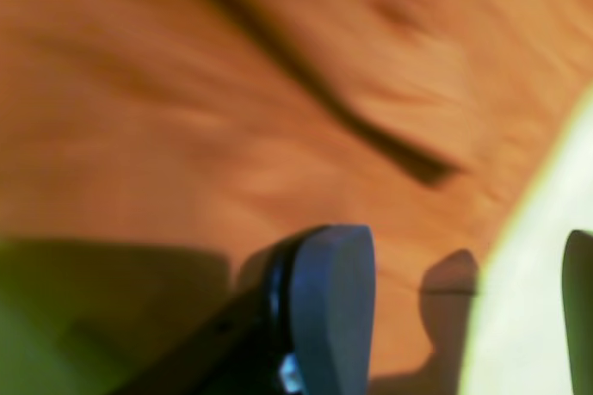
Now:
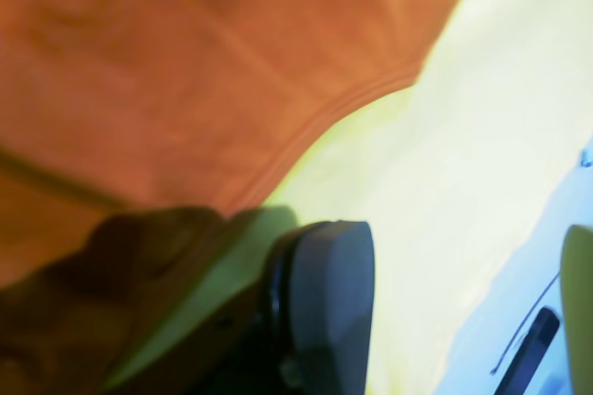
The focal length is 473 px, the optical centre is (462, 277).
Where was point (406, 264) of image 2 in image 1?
out of view
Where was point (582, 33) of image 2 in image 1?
out of view
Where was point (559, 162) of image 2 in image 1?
out of view
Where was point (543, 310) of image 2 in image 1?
out of view
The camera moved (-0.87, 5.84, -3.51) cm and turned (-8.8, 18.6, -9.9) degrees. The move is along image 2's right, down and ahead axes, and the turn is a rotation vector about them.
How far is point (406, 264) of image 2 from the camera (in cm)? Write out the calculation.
In image 1: out of view, so can't triangulate
Depth: about 26.4 cm
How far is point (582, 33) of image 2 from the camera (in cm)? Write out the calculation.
In image 1: out of view, so can't triangulate
Depth: about 31.3 cm
